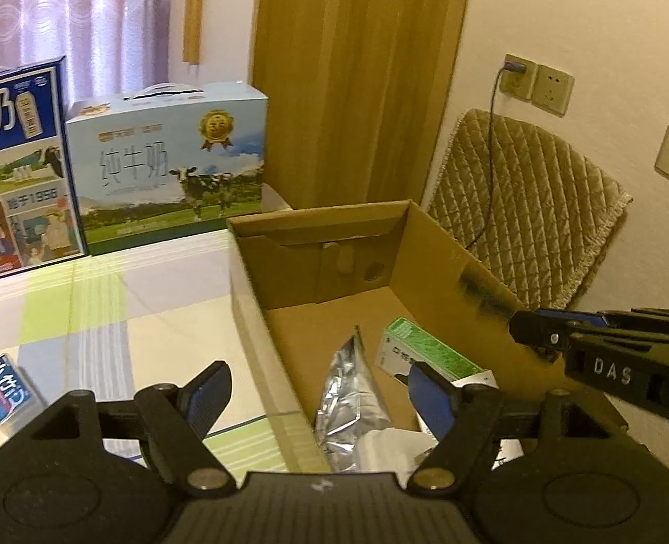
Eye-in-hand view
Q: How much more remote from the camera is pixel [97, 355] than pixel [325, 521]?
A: ~12 inches
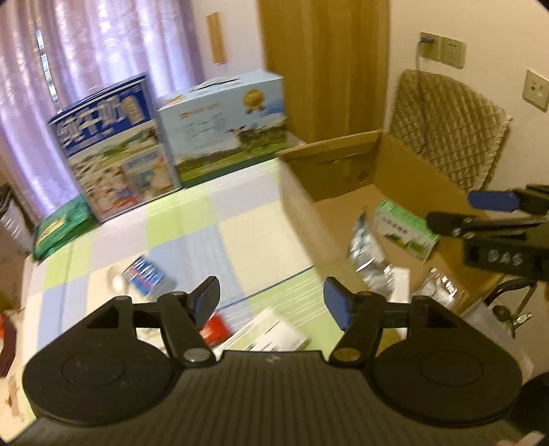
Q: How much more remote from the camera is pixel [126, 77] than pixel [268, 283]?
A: ~26 inches
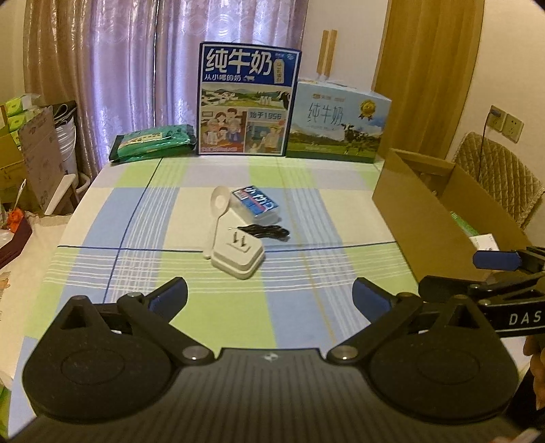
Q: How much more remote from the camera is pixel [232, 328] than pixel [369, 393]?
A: ~9 inches
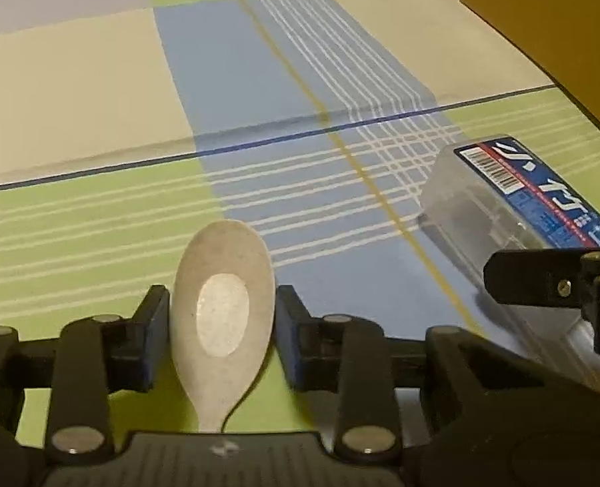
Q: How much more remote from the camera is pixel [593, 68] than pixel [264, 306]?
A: ~5 inches
